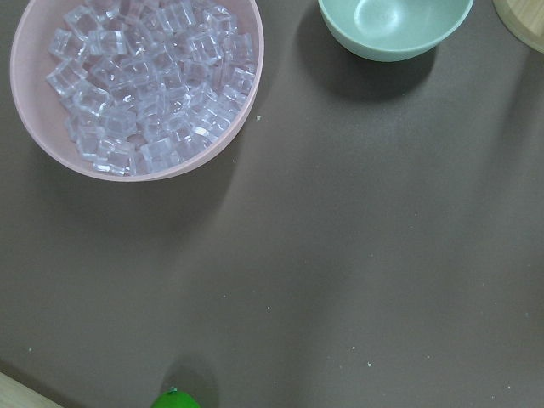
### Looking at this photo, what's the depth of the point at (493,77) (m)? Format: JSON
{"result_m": 0.370}

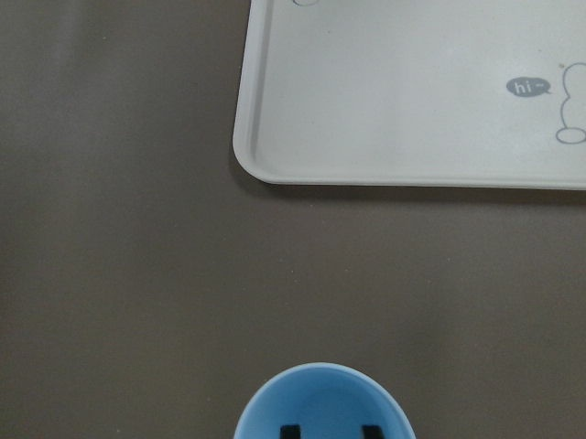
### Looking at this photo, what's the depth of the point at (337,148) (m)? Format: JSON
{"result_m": 0.300}

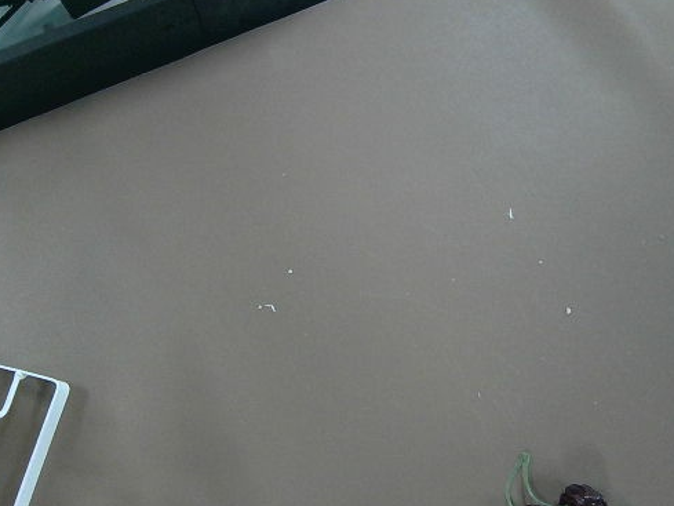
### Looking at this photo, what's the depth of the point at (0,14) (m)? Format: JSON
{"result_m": 0.577}

